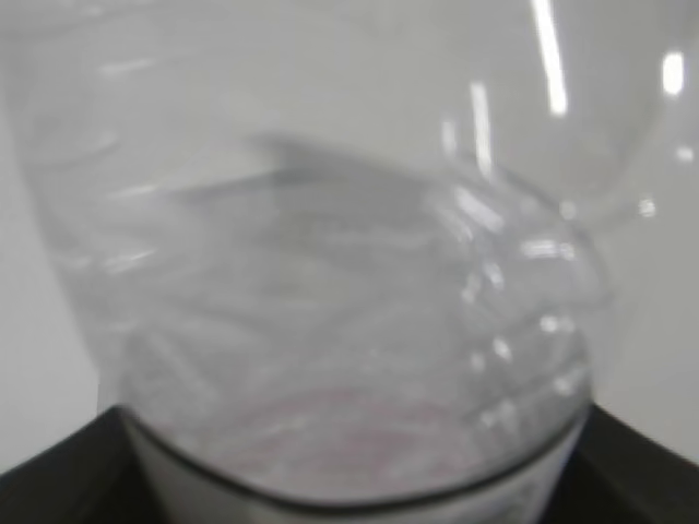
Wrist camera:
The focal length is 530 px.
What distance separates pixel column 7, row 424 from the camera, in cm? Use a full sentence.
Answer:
The distance from the camera to pixel column 7, row 424 is 21.0cm.
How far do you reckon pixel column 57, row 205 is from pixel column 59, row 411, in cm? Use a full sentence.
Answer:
Pixel column 59, row 411 lies at a distance from pixel column 57, row 205 of about 9.0cm.
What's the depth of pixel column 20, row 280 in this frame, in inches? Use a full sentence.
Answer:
From where the picture was taken, pixel column 20, row 280 is about 8.7in away.
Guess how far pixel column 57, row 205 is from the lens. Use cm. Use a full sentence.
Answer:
The range from the camera to pixel column 57, row 205 is 24.2cm.
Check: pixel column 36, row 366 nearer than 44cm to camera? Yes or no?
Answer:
Yes.
